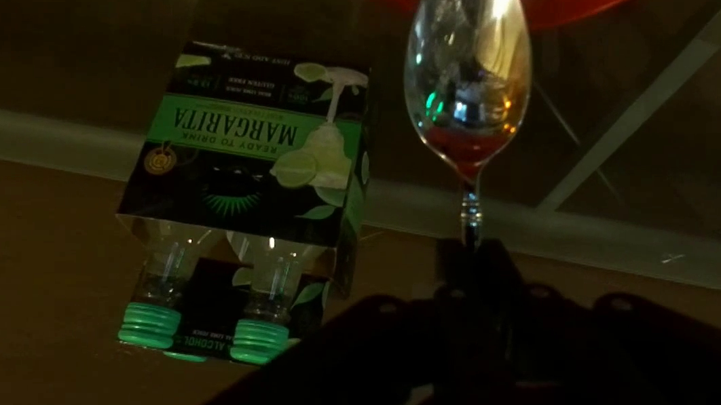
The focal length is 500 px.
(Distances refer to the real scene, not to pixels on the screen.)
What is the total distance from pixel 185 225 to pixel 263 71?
99 millimetres

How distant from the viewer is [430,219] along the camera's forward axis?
489 millimetres

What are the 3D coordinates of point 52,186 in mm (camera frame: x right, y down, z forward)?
(-318, -17, 532)

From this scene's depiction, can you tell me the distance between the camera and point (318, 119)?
0.276 m

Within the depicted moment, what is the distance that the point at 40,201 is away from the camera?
0.528 metres

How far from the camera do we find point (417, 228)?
0.507m

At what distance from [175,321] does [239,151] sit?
96 mm

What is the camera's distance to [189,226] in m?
0.253

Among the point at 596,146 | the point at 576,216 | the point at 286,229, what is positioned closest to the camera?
the point at 286,229

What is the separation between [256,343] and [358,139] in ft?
0.390

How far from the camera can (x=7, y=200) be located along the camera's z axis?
0.528 metres

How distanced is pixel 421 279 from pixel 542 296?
399mm

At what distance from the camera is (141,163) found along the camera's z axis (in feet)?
0.868

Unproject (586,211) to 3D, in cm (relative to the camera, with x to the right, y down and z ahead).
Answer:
(19.4, 0.8, 42.0)

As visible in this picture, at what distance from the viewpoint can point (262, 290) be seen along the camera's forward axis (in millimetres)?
271

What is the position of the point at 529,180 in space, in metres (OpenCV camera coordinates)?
(0.137, -0.018, 0.399)

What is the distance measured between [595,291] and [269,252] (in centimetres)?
36.6

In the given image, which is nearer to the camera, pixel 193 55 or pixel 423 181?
pixel 193 55

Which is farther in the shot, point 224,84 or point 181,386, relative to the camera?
point 181,386

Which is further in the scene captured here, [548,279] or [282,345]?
[548,279]

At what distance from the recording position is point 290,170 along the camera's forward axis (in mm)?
263

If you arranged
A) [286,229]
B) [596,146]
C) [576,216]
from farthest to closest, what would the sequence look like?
[576,216] > [596,146] > [286,229]

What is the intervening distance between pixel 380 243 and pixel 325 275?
0.815 ft
